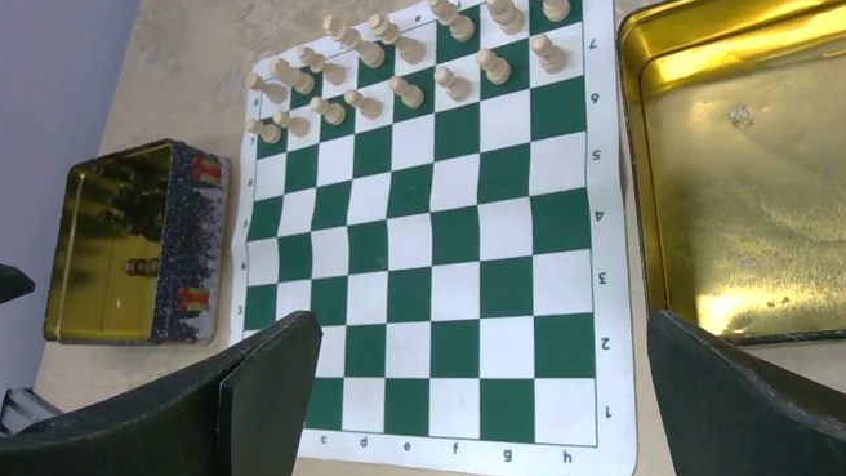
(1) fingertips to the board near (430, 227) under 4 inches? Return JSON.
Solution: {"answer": false}
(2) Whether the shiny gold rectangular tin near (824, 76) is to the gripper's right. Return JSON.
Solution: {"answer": true}
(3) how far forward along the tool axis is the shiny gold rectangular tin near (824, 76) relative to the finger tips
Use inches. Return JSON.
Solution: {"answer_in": 6.6}
